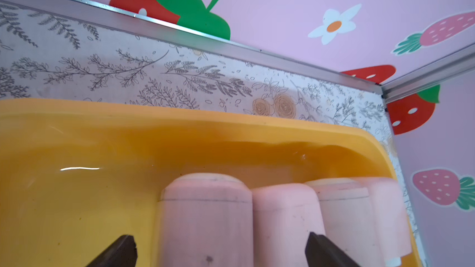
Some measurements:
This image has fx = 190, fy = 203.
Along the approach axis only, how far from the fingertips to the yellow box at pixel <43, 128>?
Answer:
1.3in
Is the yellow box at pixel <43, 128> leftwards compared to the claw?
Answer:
Yep
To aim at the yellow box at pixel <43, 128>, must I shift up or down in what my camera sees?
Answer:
Up
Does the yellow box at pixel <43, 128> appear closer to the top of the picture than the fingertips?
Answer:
Yep
